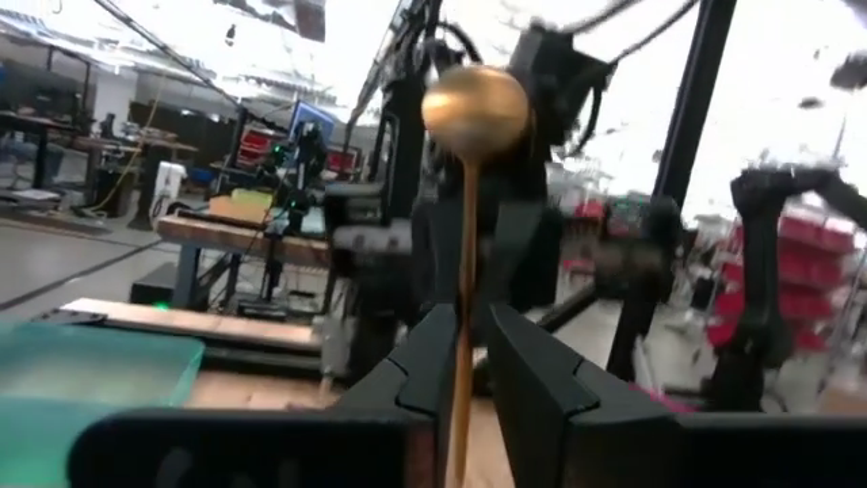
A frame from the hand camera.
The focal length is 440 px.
**Question:** How far away does the teal plastic tray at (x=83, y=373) sit from the point where this was shot?
(a) 2.3 inches
(b) 15.5 inches
(c) 8.3 inches
(d) 4.4 inches
**Answer:** b

**Question:** Seen from my wrist camera, is the teal plastic tray above or below my line, and how far?
(a) down by 7.3 inches
(b) up by 7.3 inches
**Answer:** a

**Question:** Is the teal plastic tray found on the right side of the jaws from the camera's view?
(a) Yes
(b) No
**Answer:** b

